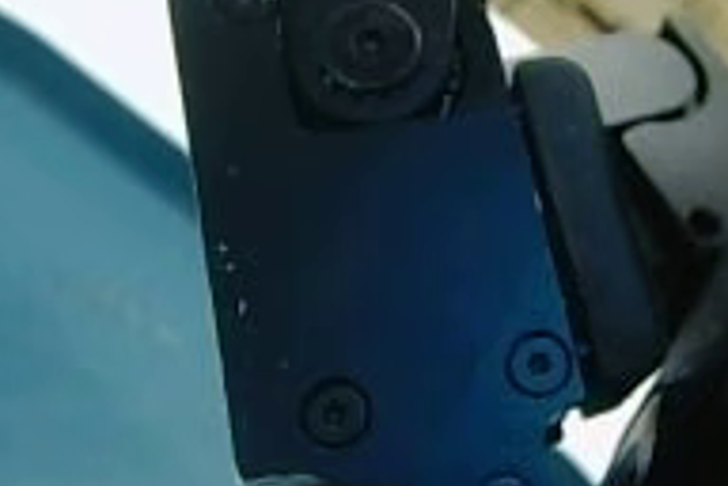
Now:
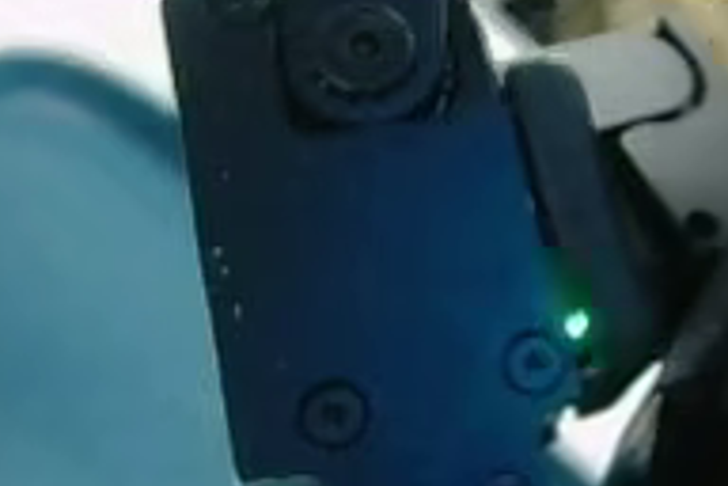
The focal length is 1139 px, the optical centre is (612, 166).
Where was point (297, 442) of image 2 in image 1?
on the gripper
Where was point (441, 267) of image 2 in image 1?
moved
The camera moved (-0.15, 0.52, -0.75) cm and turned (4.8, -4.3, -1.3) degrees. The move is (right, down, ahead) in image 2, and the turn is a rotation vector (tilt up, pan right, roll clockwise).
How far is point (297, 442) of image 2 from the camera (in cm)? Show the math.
Match in image 1: it moves with the camera, so can't triangulate
Estimated depth ≈ 6.9 cm
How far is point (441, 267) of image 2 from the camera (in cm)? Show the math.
Match in image 1: it moved, so can't triangulate
Estimated depth ≈ 7.2 cm
